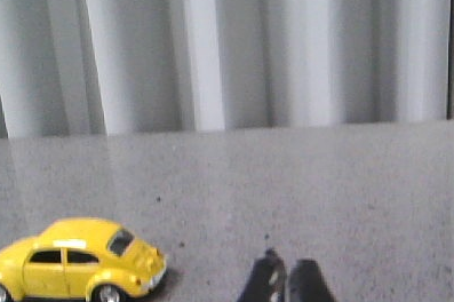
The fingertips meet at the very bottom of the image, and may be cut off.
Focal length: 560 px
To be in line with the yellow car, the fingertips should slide 0.112 metres left.
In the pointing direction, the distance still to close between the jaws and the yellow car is 0.183 metres.
